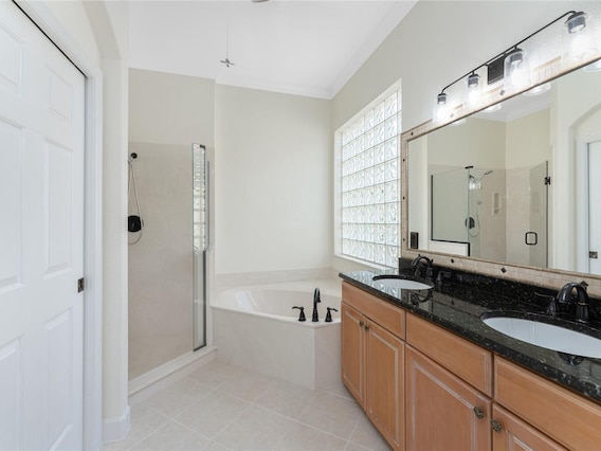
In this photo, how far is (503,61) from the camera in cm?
143

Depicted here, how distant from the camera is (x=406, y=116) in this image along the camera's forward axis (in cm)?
222

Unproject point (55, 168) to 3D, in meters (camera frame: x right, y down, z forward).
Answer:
(-1.10, -0.25, 1.29)

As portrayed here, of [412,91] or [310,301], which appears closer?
[412,91]

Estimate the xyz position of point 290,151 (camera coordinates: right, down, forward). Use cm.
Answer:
(-13, -93, 362)

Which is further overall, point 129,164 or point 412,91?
point 129,164

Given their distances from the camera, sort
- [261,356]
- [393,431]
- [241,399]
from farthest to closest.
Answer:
[261,356], [241,399], [393,431]

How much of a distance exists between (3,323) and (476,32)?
2.54 metres

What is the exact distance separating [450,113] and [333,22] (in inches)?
53.3

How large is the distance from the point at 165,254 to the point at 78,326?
135 cm

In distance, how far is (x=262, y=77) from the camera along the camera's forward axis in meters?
3.36

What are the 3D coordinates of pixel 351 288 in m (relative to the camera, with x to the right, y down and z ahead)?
(0.35, 0.43, 1.95)

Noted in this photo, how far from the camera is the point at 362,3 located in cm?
221

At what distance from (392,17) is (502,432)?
2.72 meters

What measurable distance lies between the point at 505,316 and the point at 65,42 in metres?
2.22

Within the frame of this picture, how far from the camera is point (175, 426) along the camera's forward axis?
1.80m

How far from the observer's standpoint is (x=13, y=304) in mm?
1039

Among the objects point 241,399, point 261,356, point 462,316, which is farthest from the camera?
point 261,356

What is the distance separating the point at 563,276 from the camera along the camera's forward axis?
3.92 feet

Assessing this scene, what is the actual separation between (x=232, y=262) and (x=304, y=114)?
6.74 ft

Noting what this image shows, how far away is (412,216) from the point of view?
2.18 meters

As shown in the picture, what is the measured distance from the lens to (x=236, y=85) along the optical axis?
337 centimetres

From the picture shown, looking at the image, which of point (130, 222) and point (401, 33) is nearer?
point (401, 33)
